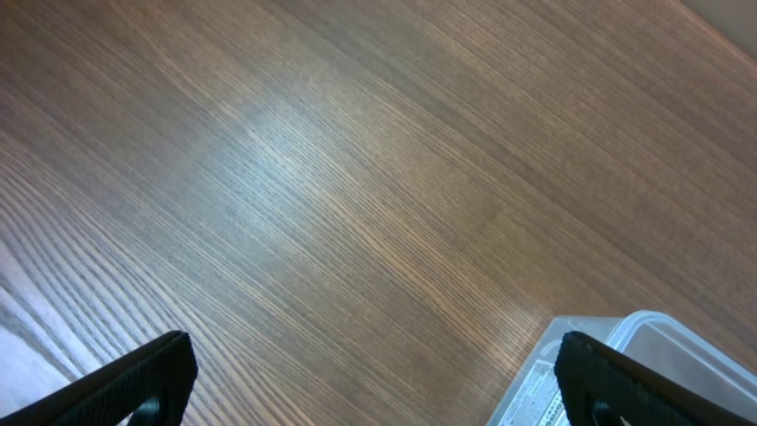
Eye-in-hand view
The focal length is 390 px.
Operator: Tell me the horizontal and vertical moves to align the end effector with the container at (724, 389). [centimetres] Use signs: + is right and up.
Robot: [28.3, -19.4]
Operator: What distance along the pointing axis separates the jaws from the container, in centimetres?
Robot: 14.7
